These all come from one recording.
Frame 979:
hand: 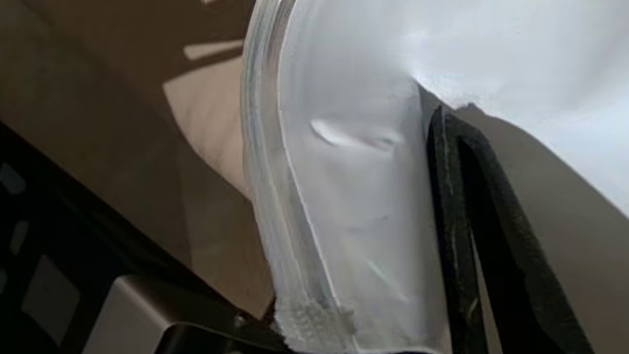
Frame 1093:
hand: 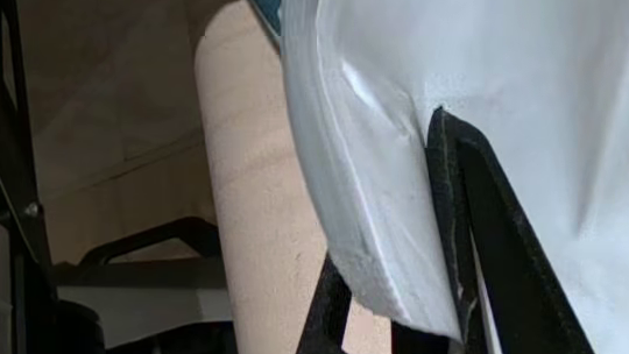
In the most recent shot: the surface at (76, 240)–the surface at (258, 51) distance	103 cm.
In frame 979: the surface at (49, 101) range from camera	160 cm.
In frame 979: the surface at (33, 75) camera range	162 cm.
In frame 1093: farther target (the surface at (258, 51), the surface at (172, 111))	The surface at (172, 111).
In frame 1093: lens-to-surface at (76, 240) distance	123 cm.
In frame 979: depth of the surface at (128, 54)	34 cm.
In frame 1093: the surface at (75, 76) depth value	137 cm.
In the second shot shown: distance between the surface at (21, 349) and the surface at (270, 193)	21 cm.
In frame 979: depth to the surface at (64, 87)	156 cm.
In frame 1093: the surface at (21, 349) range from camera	38 cm.
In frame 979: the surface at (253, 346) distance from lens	49 cm.
